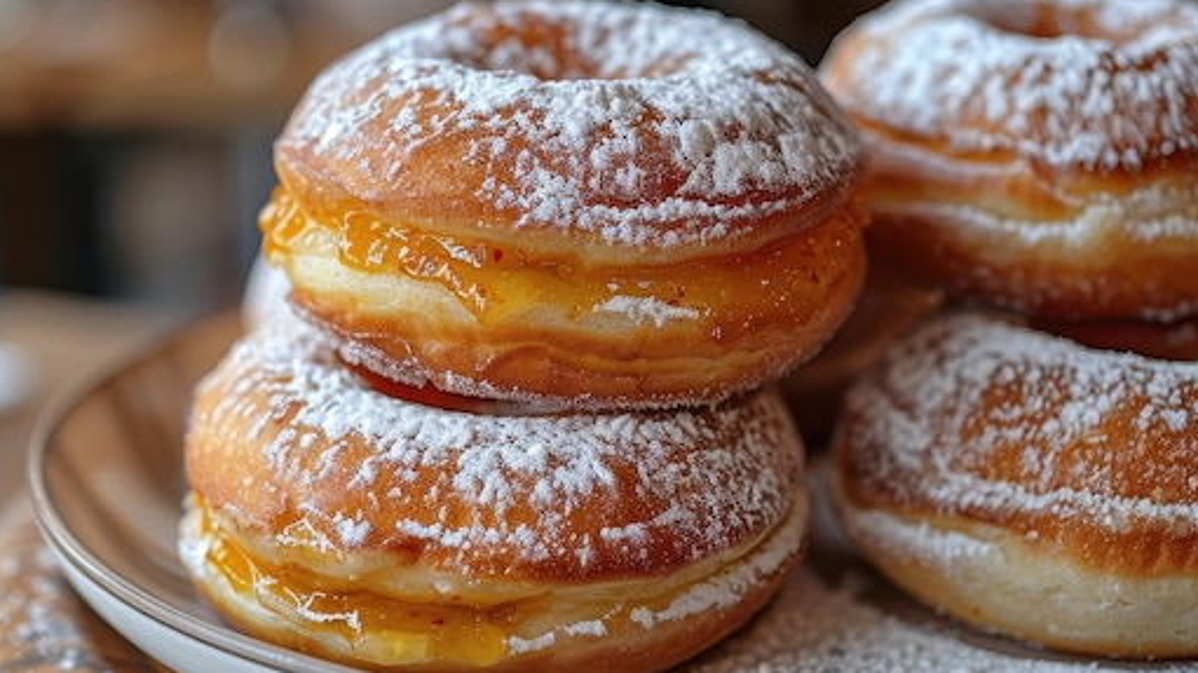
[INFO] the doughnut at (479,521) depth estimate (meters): 0.321
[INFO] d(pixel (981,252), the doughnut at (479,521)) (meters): 0.099
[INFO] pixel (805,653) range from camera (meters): 0.346
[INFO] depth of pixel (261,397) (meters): 0.343
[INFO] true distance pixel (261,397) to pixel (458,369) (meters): 0.032
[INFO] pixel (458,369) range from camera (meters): 0.333
